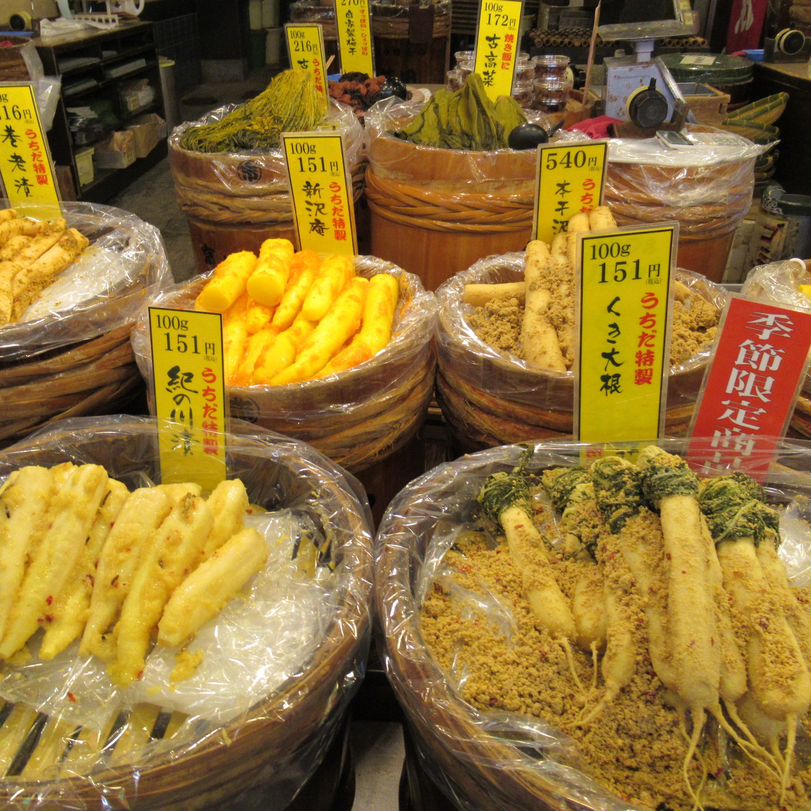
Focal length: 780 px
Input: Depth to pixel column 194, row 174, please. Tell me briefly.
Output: Somewhere near 1.795 m.
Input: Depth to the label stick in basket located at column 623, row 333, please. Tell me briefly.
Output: Somewhere near 0.999 m.
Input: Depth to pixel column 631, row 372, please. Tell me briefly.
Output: Somewhere near 1.017 m.
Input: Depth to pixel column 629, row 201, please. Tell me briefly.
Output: Somewhere near 1.658 m.
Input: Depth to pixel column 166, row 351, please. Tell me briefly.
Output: Somewhere near 1.079 m.
